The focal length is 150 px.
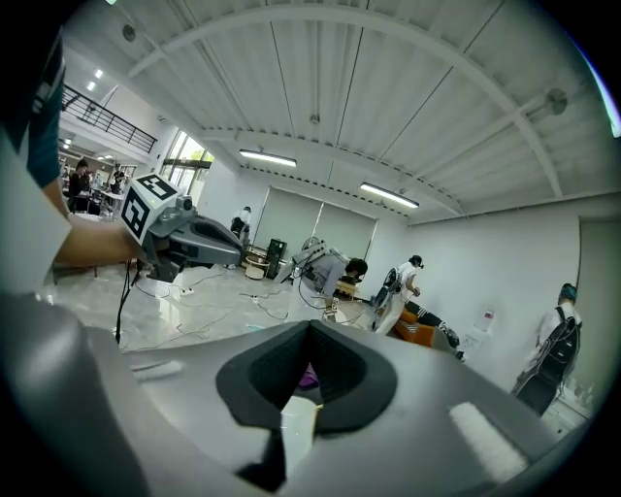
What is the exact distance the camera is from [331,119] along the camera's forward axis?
161.2cm

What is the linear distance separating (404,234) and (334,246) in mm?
2356

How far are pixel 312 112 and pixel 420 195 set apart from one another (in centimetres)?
271.8

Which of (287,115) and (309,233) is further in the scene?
(309,233)

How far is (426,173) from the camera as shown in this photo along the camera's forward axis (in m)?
1.88

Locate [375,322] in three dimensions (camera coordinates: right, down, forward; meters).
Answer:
(1.573, 1.769, 3.087)

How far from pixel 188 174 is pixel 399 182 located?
733.7 centimetres

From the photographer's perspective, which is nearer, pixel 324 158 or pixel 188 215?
pixel 188 215

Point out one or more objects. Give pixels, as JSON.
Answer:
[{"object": "purple towel", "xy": [306, 377]}]

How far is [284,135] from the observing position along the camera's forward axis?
2234 mm

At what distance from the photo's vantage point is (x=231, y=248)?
0.678 ft

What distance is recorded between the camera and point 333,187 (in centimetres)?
407.1

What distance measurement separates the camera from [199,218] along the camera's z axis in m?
0.22

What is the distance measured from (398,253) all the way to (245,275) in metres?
4.62

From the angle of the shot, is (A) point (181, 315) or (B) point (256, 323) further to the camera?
(B) point (256, 323)

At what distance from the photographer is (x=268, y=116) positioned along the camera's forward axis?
180.4 centimetres

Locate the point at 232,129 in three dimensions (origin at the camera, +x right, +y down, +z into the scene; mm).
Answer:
(-1516, -2333, 2235)

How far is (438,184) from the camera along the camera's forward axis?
2.03 m
